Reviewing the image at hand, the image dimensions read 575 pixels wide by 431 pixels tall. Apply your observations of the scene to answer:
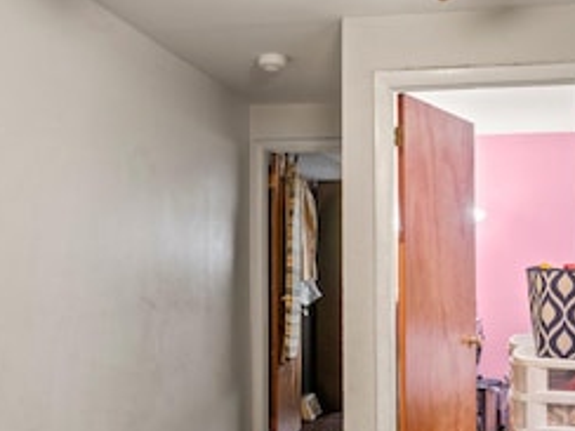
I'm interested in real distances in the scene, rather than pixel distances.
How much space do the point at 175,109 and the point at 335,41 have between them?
85 centimetres

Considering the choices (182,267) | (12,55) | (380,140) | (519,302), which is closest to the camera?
(12,55)

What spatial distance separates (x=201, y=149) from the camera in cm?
375

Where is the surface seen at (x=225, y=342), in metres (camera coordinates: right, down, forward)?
(-0.35, 0.74, 3.97)

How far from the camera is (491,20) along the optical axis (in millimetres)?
2745

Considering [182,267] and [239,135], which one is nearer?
[182,267]

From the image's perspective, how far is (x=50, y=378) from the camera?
2364 mm

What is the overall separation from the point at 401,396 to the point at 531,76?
1.37 metres

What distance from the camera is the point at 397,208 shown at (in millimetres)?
2938

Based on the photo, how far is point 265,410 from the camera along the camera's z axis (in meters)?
4.43

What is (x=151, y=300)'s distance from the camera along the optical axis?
3.10 m

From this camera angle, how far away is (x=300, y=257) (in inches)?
187

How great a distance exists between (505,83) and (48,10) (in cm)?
169

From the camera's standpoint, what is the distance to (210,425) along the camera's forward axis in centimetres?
372

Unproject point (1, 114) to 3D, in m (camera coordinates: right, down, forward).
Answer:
(-0.86, -0.30, 2.19)

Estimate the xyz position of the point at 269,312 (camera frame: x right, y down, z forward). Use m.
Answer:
(-0.10, 0.64, 4.50)

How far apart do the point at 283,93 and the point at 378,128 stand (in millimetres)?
1468

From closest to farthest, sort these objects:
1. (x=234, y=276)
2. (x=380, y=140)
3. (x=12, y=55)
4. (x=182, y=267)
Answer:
1. (x=12, y=55)
2. (x=380, y=140)
3. (x=182, y=267)
4. (x=234, y=276)

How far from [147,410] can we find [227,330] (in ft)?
3.49

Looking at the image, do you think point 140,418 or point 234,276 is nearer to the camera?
point 140,418

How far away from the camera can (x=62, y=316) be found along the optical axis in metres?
2.45

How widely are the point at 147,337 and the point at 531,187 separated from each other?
11.4 feet

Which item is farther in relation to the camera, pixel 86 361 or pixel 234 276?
pixel 234 276
